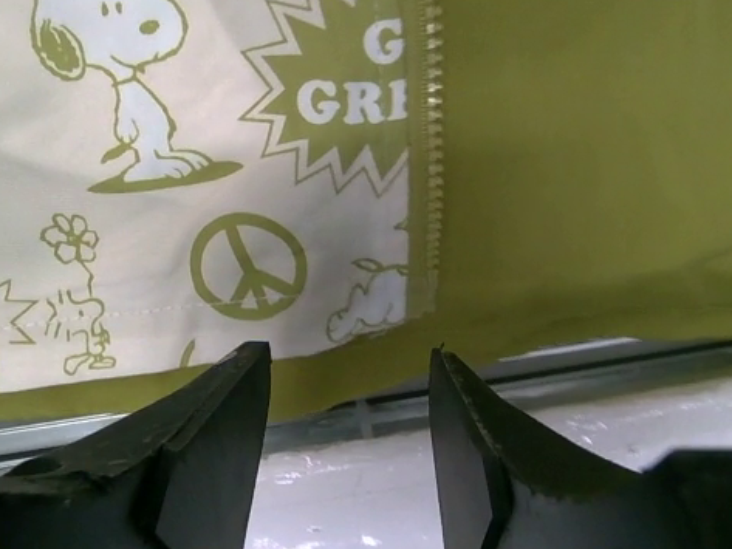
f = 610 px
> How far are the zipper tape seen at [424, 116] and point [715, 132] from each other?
About 83 millimeters
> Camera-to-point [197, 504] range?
About 91 millimeters
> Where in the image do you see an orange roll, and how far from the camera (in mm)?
Not visible
